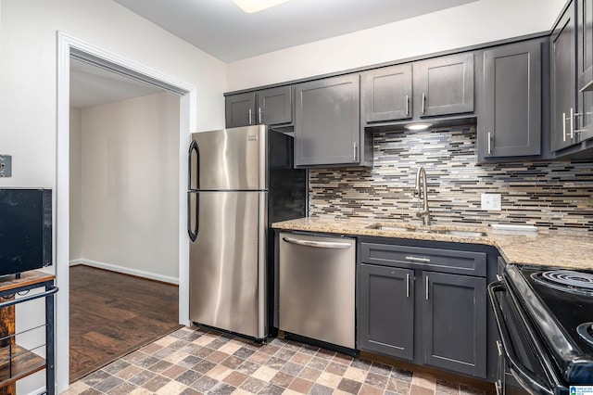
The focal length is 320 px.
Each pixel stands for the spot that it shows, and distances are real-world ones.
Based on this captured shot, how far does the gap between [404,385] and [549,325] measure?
1.50 meters

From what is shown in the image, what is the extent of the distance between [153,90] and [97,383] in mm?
3431

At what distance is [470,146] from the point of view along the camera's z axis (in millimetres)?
2449

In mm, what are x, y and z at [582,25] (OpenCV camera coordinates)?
(1344, -808, 1494)

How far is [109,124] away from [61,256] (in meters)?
3.49

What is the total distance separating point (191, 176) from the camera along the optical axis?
277cm

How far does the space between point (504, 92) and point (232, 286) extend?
241 centimetres

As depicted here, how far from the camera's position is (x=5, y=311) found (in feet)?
5.19

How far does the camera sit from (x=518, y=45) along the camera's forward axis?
2.05 metres

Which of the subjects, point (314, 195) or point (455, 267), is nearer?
point (455, 267)

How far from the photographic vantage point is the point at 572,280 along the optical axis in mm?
1079

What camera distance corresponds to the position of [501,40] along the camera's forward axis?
2094mm

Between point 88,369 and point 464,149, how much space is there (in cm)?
311

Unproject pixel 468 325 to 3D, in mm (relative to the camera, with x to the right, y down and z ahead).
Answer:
(1026, 766, 1898)

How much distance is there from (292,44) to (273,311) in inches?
94.0

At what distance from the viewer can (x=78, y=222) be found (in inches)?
203

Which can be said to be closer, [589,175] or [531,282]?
[531,282]

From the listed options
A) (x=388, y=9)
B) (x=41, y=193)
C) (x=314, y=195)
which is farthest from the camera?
(x=314, y=195)

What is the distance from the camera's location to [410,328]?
6.75 feet

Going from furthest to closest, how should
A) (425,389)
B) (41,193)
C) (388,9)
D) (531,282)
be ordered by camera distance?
(388,9) → (425,389) → (41,193) → (531,282)

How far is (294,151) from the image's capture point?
2.82 m

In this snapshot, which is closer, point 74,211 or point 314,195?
point 314,195

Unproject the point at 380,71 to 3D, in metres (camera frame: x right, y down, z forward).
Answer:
(0.65, -0.97, 2.46)
